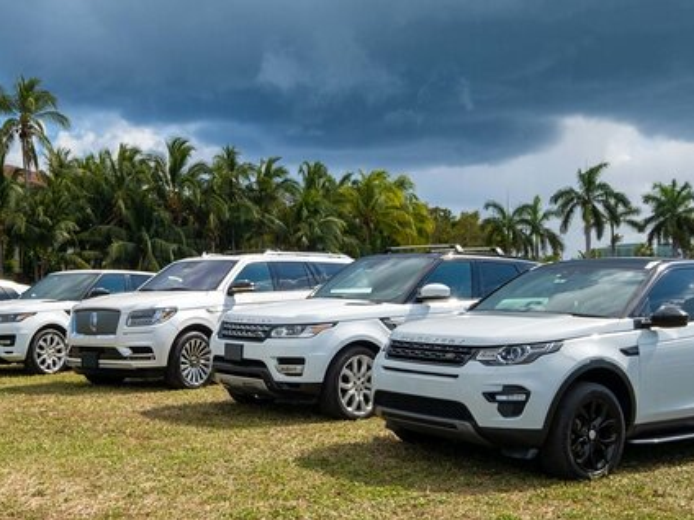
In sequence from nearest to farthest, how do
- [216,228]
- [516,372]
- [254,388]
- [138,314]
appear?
[516,372] → [254,388] → [138,314] → [216,228]

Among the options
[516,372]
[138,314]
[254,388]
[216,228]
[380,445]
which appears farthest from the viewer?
[216,228]

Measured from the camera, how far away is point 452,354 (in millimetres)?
6338

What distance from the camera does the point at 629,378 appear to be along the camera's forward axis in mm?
6530

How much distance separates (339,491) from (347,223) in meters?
54.4

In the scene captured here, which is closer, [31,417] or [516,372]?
[516,372]

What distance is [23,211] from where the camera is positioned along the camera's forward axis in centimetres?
4446

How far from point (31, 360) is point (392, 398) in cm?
797

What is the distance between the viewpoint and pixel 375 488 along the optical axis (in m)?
5.89

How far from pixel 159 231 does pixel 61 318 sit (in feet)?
110

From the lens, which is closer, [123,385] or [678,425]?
[678,425]

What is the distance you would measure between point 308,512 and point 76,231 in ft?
140

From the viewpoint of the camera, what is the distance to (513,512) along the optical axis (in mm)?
5410

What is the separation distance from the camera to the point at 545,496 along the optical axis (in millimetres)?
5793

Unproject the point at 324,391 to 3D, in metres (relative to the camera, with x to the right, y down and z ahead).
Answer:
(-0.22, 1.27, 8.52)

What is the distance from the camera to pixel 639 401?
6.62 meters

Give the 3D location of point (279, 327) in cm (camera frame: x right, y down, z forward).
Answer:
(-66, 66, 861)

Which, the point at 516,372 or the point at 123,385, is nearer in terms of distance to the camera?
the point at 516,372

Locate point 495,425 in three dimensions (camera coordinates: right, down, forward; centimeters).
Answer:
(99, 112, 606)

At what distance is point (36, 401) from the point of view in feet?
32.2

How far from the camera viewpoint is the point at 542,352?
6191mm

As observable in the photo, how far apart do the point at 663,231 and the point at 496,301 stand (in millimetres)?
69518

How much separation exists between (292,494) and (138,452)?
178 cm
